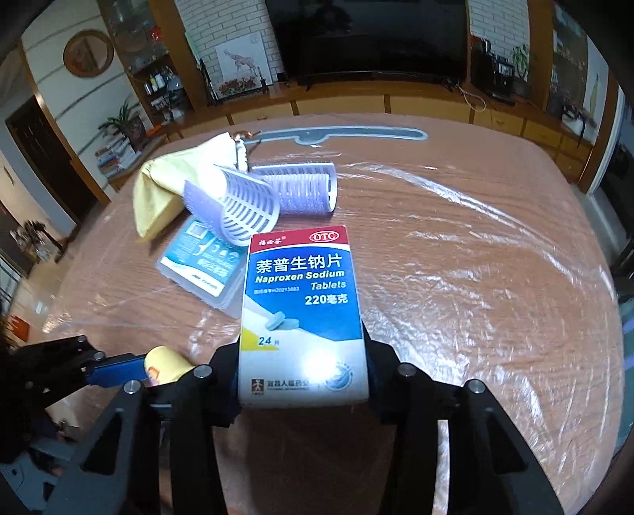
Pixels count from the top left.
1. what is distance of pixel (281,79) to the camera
Close to 149.1 centimetres.
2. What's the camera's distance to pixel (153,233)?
Maybe 20.0 centimetres.
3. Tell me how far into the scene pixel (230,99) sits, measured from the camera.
148.8 centimetres or so.
